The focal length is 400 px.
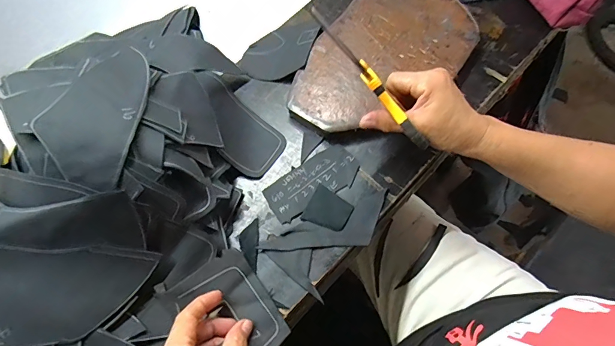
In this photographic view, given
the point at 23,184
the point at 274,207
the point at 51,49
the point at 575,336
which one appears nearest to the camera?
the point at 575,336

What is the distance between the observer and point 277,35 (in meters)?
0.543

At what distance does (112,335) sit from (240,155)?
216 millimetres

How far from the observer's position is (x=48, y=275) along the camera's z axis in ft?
1.172

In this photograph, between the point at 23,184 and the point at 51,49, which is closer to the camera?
the point at 23,184

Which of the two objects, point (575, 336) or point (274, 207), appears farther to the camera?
point (274, 207)

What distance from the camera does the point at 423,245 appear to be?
0.496 m

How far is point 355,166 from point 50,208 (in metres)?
0.296

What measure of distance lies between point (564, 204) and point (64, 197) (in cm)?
46.4

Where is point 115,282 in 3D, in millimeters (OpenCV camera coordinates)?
(-179, 103, 377)

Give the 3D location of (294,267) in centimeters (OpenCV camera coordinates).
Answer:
(-1.4, 9.7, 41.1)

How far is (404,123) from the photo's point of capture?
0.382 metres

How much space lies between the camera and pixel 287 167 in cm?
46.1

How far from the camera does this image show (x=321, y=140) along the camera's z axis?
1.544ft

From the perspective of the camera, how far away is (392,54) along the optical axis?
49.7 centimetres

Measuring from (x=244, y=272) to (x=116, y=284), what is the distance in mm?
118

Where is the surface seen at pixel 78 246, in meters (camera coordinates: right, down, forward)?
(-0.203, 0.065, 0.359)

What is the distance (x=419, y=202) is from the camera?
21.37 inches

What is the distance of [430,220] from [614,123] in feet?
3.716

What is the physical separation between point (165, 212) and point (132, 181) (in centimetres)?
4.1

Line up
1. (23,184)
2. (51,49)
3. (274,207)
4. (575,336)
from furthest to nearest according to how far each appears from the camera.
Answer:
1. (51,49)
2. (274,207)
3. (23,184)
4. (575,336)

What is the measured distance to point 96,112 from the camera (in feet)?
1.168

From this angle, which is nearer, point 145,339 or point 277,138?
point 145,339
